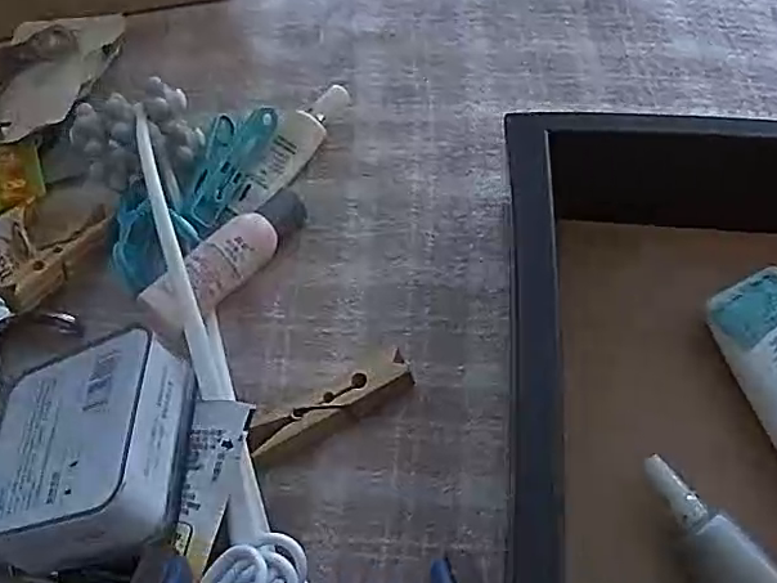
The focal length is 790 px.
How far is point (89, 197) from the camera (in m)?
0.324
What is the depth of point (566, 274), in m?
0.260
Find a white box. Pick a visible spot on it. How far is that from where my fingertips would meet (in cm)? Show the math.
Where the fingertips would meet: at (314, 581), depth ≈ 12.9 cm
White box: at (86, 456), depth ≈ 21.7 cm
Ahead = object depth − fingertip depth = 21.7 − 12.9 = 8.8 cm
Right of the fingertips ≈ -6.3 cm
Down from the fingertips ≈ -1.0 cm
Distance = √(ahead² + right² + down²) = √(8.8² + (-6.3)² + (-1.0)²) = 10.9 cm
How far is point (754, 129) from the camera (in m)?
0.221
